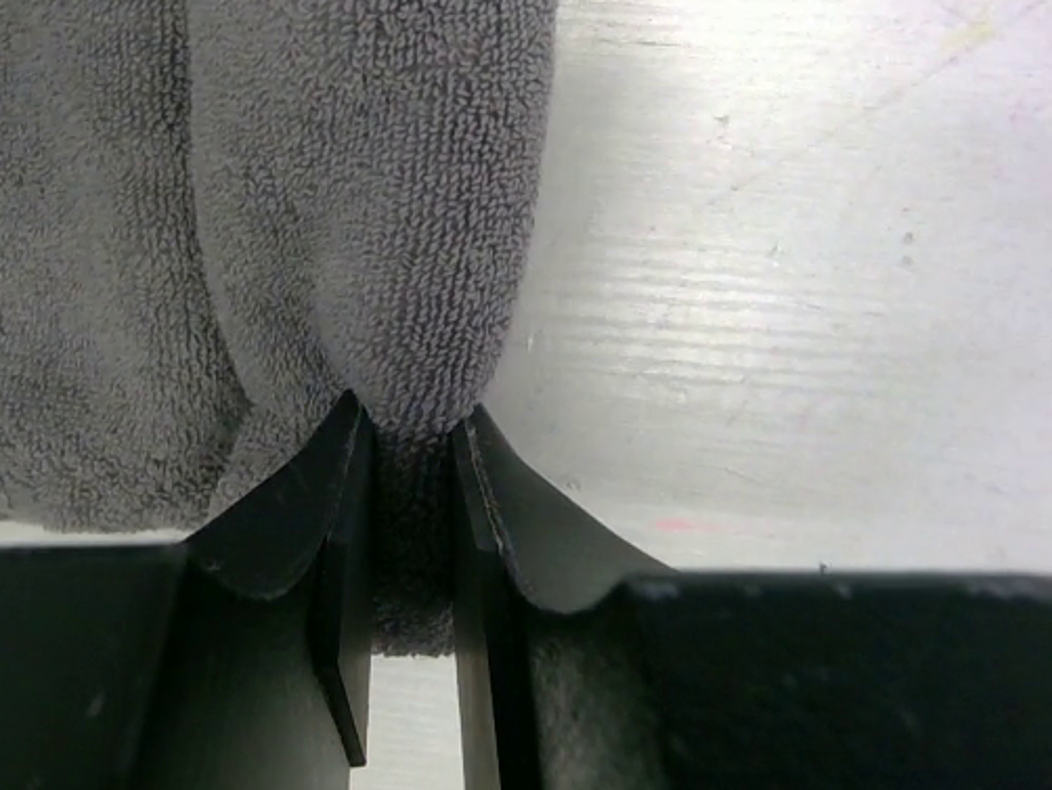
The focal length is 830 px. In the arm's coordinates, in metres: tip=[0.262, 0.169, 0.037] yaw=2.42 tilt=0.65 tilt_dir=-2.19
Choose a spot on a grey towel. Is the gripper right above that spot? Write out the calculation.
Grey towel: at (141, 101)
Spot straight below the gripper: (413, 411)
Offset right in the picture ~ -0.055 m
Offset up in the picture ~ 0.055 m
Picture right, in the arm's axes = (cos(yaw), sin(yaw)) = (cos(2.42), sin(2.42)) = (-0.751, 0.661)
Picture up, in the arm's axes = (-sin(yaw), cos(yaw)) = (-0.661, -0.751)
Move = offset right * picture right + offset up * picture up = -0.055 * (-0.751, 0.661) + 0.055 * (-0.661, -0.751) = (0.005, -0.078) m
New position = tip + move = (0.262, 0.169) + (0.005, -0.078) = (0.267, 0.091) m
Length of the move = sqrt(0.005**2 + (-0.078)**2) = 0.078 m
Lined up (within 0.02 m)? 0.078 >= 0.02, so no
